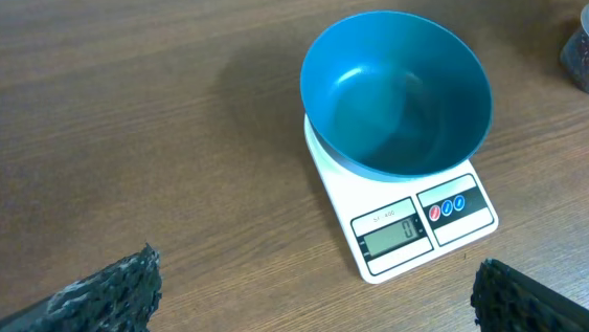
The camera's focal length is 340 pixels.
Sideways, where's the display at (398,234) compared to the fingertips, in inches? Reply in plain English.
The lateral move that lines the hand up with the display at (398,234) is 2.9 in right.
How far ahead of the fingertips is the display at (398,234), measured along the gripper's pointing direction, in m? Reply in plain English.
The remaining forward travel before the fingers are even with the display at (398,234) is 0.189 m.
